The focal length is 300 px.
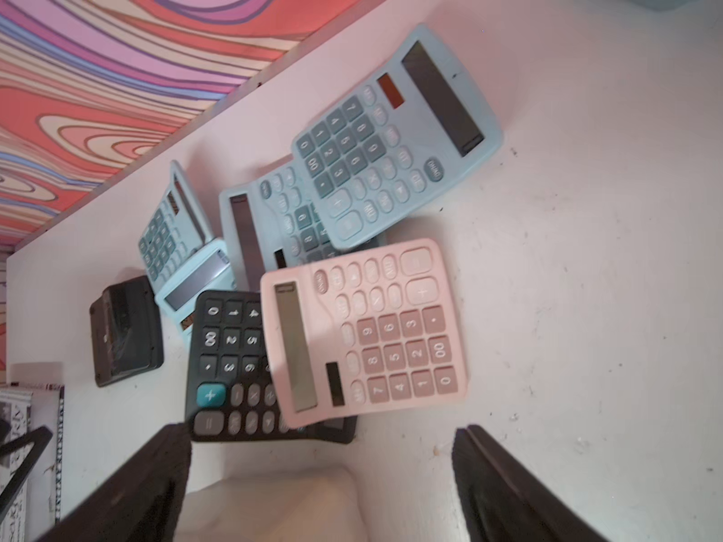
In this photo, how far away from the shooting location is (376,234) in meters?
0.255

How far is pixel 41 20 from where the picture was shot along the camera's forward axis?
259 mm

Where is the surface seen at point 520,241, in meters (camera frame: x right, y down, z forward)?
(0.117, -0.020, 0.242)

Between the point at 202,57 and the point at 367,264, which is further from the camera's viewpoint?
the point at 202,57

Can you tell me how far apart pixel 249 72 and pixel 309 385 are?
36.1cm

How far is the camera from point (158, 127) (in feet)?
1.342

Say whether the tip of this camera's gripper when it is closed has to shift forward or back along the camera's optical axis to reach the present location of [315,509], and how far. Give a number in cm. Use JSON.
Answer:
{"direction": "forward", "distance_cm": 10.7}

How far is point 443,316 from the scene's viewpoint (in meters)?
0.238

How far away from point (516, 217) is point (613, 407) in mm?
132

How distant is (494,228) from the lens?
249 mm

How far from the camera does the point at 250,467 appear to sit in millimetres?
311

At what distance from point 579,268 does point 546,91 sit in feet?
0.413

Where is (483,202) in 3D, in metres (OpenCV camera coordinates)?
(0.095, -0.051, 0.254)

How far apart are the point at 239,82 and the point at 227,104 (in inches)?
1.19

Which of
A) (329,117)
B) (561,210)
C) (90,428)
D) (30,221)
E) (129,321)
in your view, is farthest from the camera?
(30,221)

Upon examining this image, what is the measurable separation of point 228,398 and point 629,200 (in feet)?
1.062

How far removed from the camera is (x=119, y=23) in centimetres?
28.3

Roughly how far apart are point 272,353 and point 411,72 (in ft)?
0.783

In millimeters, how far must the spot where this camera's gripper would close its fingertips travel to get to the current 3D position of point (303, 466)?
237

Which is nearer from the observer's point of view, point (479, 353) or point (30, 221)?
point (479, 353)

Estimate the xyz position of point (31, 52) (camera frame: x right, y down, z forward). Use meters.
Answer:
(-0.345, -0.214, 0.279)

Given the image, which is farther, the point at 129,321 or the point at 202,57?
the point at 129,321

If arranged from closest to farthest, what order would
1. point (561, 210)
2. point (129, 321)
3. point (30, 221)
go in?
point (561, 210) < point (129, 321) < point (30, 221)

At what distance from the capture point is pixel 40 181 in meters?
0.438

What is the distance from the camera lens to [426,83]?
0.247 meters

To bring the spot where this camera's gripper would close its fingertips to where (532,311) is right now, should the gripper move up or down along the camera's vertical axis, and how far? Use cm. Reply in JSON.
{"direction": "up", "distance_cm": 2.3}

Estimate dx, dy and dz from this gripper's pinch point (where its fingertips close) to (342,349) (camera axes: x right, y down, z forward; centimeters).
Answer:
(-0.6, 0.8, 15.0)
